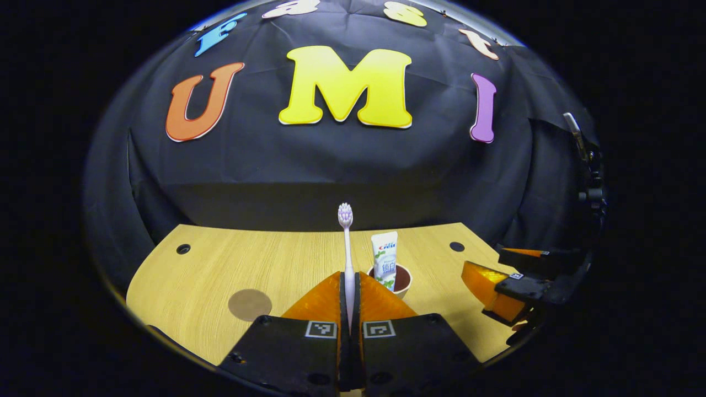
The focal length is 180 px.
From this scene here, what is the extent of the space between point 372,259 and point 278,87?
58.9 cm

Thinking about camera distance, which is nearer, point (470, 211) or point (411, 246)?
point (411, 246)

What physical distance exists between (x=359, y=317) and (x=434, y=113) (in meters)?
0.572

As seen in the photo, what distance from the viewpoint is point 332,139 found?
43.9 centimetres

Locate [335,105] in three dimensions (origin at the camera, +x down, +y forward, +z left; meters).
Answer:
(-0.287, 0.397, 0.045)

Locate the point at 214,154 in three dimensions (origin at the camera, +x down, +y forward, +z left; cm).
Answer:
(-15.5, 37.6, 40.4)

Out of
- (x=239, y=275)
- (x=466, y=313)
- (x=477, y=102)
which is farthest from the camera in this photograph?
(x=477, y=102)

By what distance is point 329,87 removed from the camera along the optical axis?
371 millimetres

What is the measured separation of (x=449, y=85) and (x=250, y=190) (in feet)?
2.408

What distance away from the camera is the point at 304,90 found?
366mm

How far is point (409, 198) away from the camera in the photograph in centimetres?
55.9

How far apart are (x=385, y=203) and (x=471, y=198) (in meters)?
0.403

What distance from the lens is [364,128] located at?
1.438ft

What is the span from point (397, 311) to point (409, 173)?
48.5cm

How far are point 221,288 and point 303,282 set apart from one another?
0.653ft

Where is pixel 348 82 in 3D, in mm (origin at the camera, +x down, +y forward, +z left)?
(-360, 370, 10)

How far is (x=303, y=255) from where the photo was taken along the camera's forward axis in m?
0.432

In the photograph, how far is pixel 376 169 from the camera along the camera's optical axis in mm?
491

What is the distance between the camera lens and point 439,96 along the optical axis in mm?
405

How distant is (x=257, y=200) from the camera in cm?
46.6

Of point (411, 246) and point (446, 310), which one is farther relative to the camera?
point (411, 246)

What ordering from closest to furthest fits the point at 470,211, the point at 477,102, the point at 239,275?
the point at 239,275
the point at 477,102
the point at 470,211

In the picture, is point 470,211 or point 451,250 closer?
point 451,250
